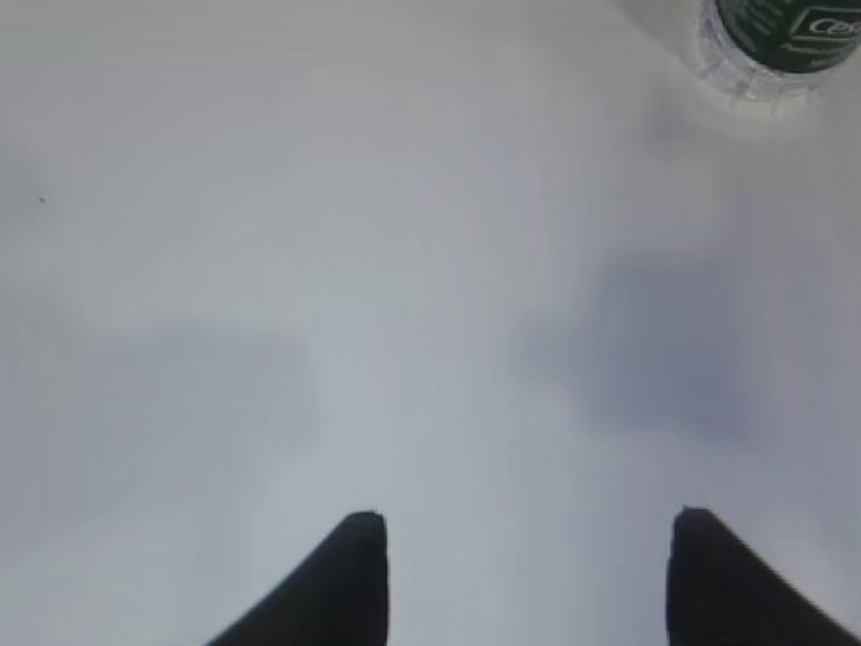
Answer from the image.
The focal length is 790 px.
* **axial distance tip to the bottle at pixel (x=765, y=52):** 20.1cm
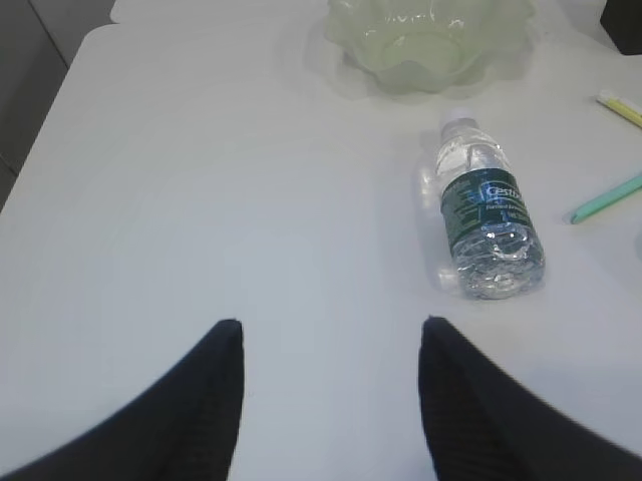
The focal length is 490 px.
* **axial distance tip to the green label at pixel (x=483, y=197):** 24.4cm
